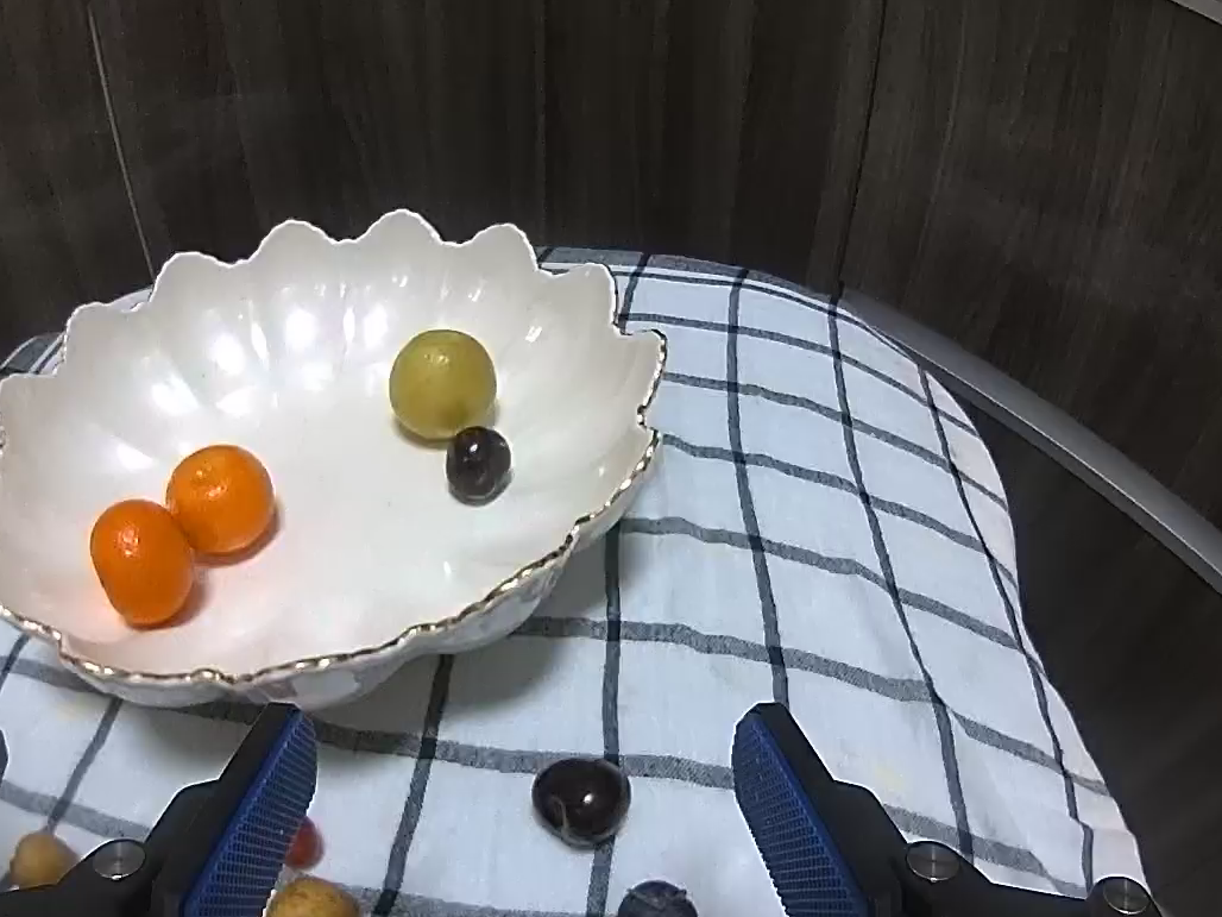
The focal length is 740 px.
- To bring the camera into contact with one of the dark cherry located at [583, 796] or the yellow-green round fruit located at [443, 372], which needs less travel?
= the dark cherry
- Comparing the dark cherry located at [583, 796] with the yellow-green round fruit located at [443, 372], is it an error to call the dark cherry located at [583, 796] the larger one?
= yes
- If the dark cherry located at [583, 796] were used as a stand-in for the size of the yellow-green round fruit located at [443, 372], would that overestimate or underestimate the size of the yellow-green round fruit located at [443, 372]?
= underestimate
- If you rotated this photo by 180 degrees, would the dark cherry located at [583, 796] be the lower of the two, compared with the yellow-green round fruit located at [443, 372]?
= no
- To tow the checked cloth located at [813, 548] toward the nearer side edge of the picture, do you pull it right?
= yes
